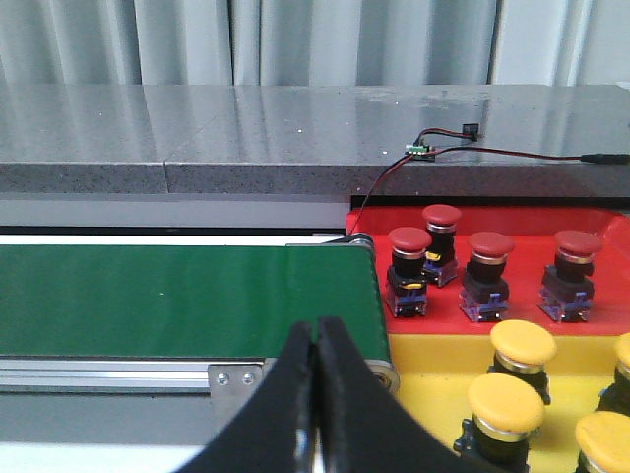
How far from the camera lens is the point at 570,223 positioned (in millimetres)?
584

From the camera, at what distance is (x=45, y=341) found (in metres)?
0.31

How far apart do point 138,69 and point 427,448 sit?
4.075 ft

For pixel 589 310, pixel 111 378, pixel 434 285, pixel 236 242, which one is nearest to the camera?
pixel 111 378

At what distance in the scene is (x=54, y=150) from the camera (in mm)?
620

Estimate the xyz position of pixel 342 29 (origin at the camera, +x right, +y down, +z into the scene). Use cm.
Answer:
(6.8, -44.4, 110.5)

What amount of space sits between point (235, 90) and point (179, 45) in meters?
0.20

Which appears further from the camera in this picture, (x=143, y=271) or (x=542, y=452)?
(x=143, y=271)

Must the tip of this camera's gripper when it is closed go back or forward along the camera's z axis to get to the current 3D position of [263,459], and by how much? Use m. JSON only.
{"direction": "back", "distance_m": 0.053}

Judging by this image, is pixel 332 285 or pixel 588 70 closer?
pixel 332 285

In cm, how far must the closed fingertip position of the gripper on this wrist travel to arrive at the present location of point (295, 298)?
24.0

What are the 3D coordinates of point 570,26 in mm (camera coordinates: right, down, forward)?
(569, -437, 1076)

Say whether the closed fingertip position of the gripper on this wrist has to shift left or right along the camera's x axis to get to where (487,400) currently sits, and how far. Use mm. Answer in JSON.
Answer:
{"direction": "right", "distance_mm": 88}

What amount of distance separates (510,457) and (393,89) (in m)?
0.93

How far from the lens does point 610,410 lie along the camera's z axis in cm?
30.4

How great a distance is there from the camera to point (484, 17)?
3.594 ft

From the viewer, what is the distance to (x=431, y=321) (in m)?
0.44

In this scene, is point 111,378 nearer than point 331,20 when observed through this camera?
Yes

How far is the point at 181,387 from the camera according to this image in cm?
30.1

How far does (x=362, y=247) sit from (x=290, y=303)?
10.2 cm

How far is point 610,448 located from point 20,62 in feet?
4.39

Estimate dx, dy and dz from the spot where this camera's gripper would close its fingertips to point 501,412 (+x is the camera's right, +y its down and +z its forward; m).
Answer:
(0.092, 0.062, 0.129)

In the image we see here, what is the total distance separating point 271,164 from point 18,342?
327mm

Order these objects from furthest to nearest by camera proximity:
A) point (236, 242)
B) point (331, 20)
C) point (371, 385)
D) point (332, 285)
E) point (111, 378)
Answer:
point (331, 20) > point (236, 242) > point (332, 285) > point (111, 378) > point (371, 385)

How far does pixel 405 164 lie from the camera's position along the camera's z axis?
1.832 feet

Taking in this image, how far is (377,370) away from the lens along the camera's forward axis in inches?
11.35

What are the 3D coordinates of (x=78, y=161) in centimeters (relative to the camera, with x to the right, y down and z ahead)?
(-27.7, -7.6, 58.0)
